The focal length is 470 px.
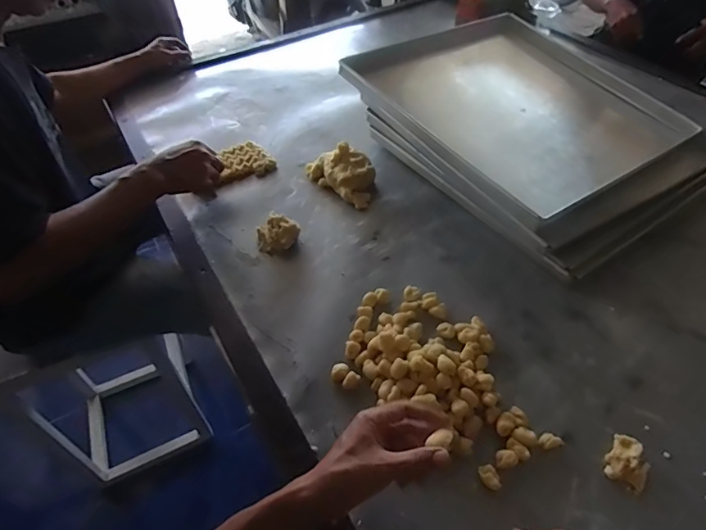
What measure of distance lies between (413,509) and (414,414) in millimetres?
108

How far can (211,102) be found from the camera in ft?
3.557

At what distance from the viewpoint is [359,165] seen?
0.827 metres

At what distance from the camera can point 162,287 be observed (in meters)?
0.843

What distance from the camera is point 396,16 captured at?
1.421 metres

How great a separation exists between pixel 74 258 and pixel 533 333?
685mm

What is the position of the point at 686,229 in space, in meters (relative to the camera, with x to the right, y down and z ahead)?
(0.527, -0.056, 0.732)

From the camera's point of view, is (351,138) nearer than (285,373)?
No

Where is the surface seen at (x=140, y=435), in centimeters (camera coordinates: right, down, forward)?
(-57.6, 46.1, 127.9)

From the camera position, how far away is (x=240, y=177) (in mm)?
884

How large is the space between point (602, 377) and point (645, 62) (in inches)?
48.35

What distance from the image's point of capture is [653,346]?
0.606m

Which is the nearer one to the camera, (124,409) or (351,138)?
(351,138)

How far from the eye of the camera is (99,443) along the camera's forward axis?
4.056 ft

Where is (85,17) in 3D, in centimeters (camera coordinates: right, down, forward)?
(-116.6, -107.8, 203.1)

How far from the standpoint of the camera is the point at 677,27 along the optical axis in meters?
1.310

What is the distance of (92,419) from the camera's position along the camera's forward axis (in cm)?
126.3

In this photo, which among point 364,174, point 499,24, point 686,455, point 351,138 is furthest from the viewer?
point 499,24

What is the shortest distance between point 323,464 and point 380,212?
1.570 feet

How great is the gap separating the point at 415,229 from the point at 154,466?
3.050 ft

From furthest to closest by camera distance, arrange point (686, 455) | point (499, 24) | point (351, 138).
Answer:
point (499, 24)
point (351, 138)
point (686, 455)

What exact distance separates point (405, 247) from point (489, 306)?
16.6cm
